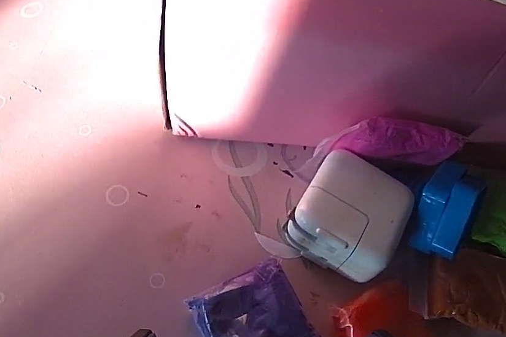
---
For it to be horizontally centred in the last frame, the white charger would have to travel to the left.
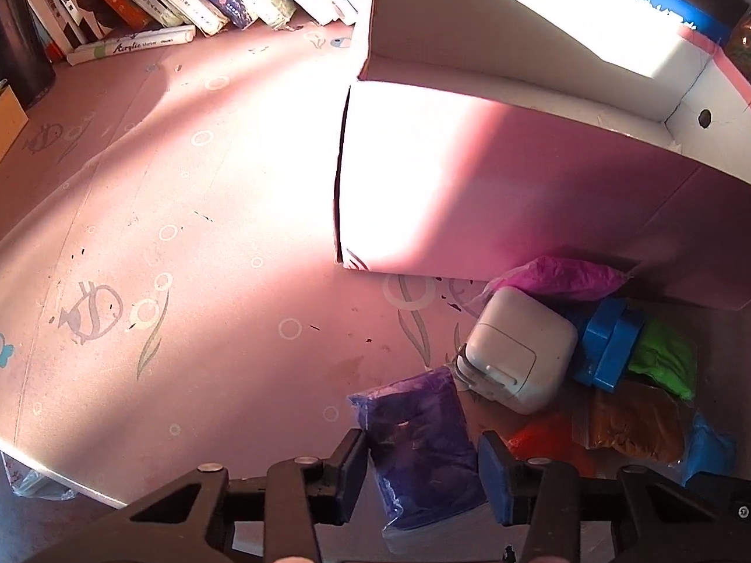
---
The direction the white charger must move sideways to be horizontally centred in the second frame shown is left.
